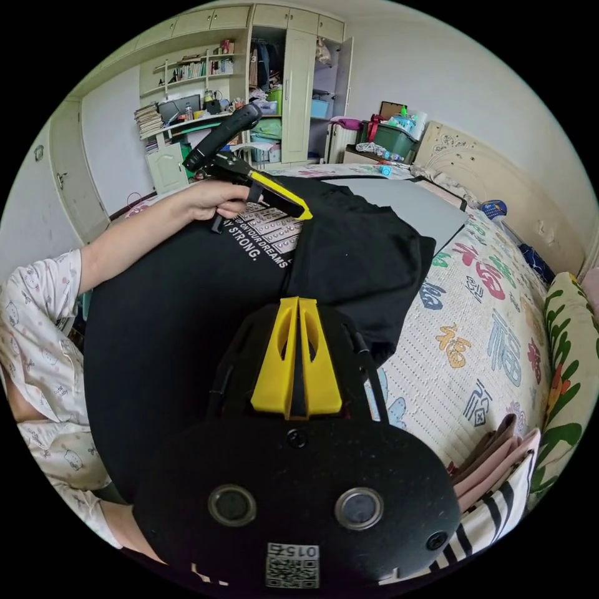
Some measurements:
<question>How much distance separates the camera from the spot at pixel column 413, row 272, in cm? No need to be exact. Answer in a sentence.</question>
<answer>The spot at pixel column 413, row 272 lies at roughly 24 cm from the camera.</answer>
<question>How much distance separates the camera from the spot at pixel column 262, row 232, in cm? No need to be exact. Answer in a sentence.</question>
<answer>The spot at pixel column 262, row 232 lies at roughly 29 cm from the camera.</answer>
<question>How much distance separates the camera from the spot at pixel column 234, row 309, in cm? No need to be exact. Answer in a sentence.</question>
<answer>The spot at pixel column 234, row 309 lies at roughly 20 cm from the camera.</answer>
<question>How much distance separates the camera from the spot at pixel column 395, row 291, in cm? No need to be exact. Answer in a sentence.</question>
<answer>The spot at pixel column 395, row 291 lies at roughly 22 cm from the camera.</answer>
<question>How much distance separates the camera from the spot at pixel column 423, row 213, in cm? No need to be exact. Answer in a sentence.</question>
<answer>The spot at pixel column 423, row 213 lies at roughly 43 cm from the camera.</answer>
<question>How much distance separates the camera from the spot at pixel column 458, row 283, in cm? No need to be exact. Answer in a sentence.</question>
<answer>The spot at pixel column 458, row 283 lies at roughly 25 cm from the camera.</answer>
